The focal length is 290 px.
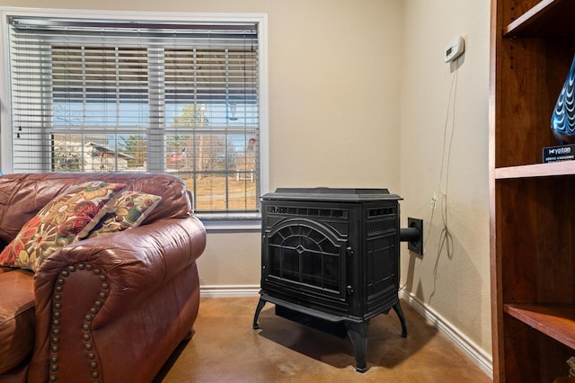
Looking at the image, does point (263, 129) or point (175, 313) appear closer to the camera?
point (175, 313)

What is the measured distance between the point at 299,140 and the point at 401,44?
1087 mm

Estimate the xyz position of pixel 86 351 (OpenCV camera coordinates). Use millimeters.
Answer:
(-616, 492, 879)

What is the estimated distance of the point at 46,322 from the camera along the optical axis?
87 cm

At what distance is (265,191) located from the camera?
2244 millimetres

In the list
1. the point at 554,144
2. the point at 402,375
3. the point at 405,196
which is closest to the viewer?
the point at 554,144

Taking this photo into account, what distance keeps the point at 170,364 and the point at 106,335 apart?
59 cm

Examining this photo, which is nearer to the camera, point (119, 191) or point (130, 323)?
point (130, 323)

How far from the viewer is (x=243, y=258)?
88.6 inches

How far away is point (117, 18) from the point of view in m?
2.20

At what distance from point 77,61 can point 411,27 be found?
2.58 m

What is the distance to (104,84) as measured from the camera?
227 centimetres

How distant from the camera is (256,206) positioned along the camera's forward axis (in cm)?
234

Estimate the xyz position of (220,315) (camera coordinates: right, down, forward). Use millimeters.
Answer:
(-444, 819, 1898)

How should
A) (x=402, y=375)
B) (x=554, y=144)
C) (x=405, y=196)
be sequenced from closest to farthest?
(x=554, y=144)
(x=402, y=375)
(x=405, y=196)

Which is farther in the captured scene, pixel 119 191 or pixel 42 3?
pixel 42 3

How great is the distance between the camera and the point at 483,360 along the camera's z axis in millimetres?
1312

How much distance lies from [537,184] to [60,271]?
1470 mm

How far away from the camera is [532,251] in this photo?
34.0 inches

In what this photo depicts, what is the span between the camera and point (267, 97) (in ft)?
7.31

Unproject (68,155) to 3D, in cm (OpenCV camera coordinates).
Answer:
(-175, -29, 229)

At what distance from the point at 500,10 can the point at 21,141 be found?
3072mm

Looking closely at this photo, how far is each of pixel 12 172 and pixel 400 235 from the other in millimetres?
2886
